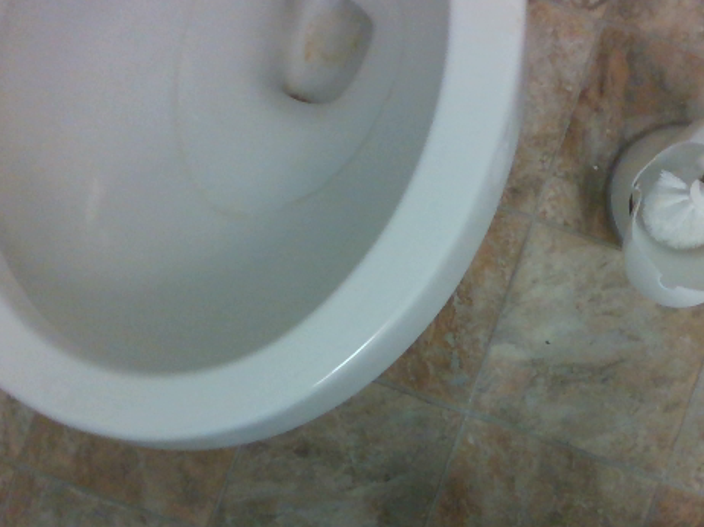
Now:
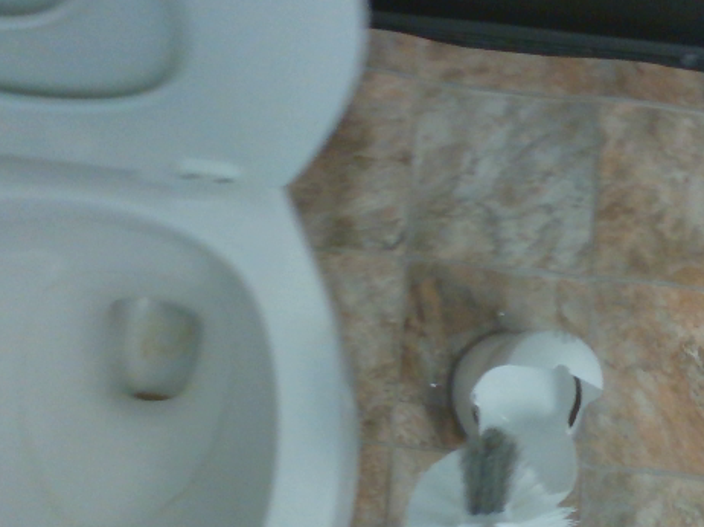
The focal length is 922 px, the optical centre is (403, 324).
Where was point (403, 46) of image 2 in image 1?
out of view
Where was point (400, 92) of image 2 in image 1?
out of view
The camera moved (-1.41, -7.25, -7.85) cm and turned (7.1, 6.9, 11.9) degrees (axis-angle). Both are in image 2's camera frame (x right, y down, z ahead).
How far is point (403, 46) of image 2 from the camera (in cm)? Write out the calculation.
In image 1: out of view, so can't triangulate
Estimated depth ≈ 100.5 cm
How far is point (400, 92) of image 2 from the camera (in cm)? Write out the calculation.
In image 1: out of view, so can't triangulate
Estimated depth ≈ 100.1 cm
